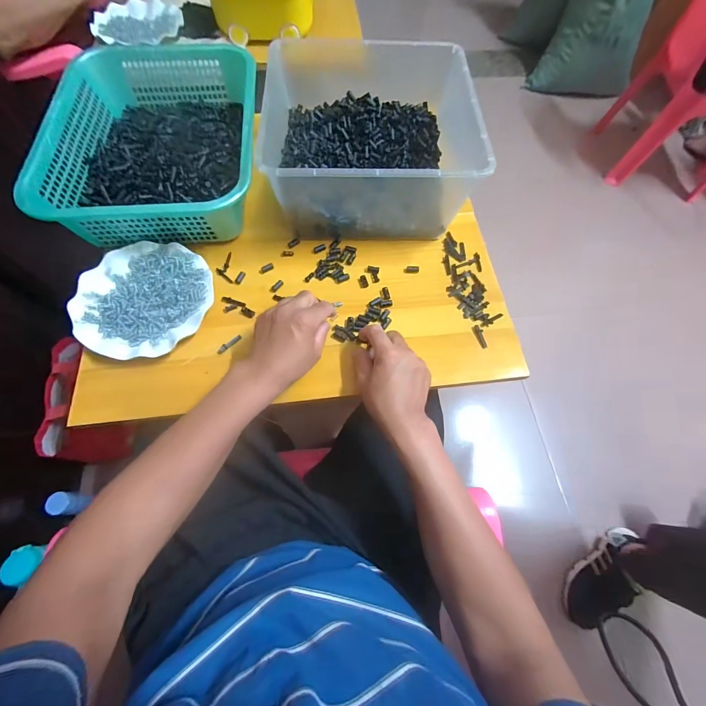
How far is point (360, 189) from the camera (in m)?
0.479
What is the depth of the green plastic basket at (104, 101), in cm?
55.5
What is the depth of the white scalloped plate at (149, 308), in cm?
48.4
